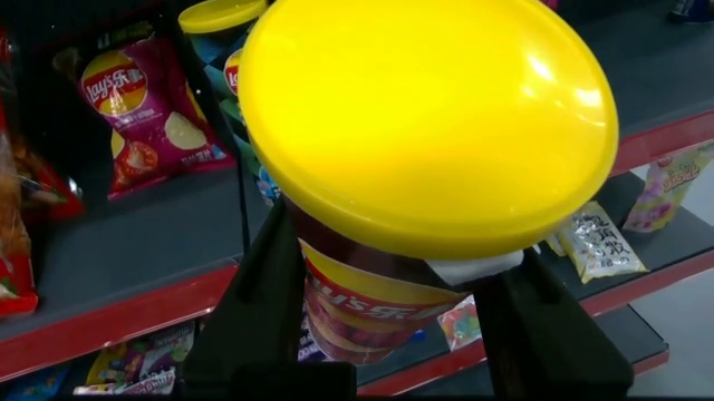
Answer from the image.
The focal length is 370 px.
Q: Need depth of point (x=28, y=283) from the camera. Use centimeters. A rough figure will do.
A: 37
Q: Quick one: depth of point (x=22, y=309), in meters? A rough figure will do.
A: 0.35
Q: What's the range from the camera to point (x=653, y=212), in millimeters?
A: 769
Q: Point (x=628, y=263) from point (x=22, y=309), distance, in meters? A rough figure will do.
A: 0.97
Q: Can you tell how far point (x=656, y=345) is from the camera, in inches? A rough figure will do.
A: 40
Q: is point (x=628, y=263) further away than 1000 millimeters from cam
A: Nope.
